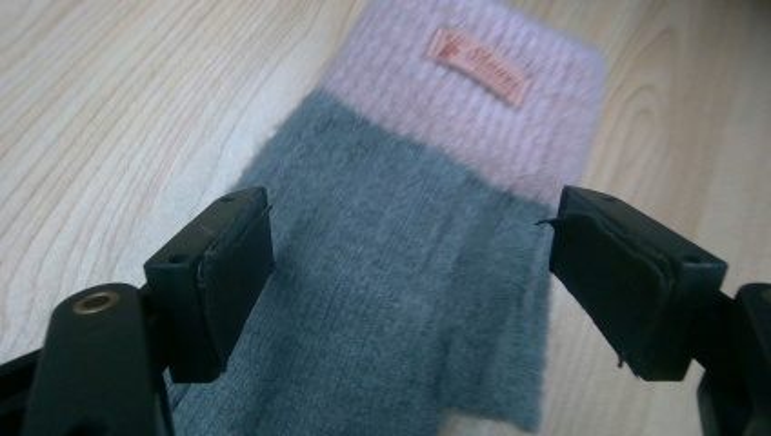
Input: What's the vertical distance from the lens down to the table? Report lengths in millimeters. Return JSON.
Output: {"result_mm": 131}
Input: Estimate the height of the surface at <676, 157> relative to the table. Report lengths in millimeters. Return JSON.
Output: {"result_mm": 0}
